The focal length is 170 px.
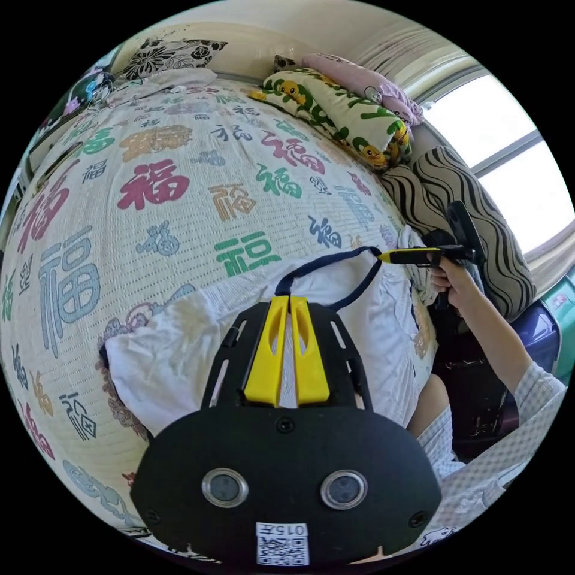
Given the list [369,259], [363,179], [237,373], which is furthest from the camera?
[363,179]

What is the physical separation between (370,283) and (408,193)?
0.90 m

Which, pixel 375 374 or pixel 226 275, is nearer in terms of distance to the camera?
pixel 226 275

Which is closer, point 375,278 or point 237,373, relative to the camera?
point 237,373

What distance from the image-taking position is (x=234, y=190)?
0.29 m

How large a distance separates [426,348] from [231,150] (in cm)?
93.2

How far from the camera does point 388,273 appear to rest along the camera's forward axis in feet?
1.58

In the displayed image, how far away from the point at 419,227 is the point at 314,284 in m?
0.98

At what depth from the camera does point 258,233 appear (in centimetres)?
29.3

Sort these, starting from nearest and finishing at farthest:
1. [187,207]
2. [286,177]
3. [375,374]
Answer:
[187,207]
[375,374]
[286,177]

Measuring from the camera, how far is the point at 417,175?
2.409 feet

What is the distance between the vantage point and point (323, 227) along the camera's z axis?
15.09 inches

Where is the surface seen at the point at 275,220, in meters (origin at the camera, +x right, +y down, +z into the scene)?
(-0.031, -0.148, 0.319)

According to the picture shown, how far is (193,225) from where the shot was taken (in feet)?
0.78

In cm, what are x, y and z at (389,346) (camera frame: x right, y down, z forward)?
(24.9, 13.4, 37.3)

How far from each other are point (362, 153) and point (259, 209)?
927 mm

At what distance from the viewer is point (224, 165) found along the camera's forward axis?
302mm

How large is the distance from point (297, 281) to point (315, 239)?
119 millimetres

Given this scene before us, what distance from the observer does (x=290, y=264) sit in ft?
1.00

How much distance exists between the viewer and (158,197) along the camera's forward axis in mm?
217

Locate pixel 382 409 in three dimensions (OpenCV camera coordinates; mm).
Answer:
(221, 281, 314)

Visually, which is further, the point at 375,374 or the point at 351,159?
the point at 351,159

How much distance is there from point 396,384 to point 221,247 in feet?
1.69
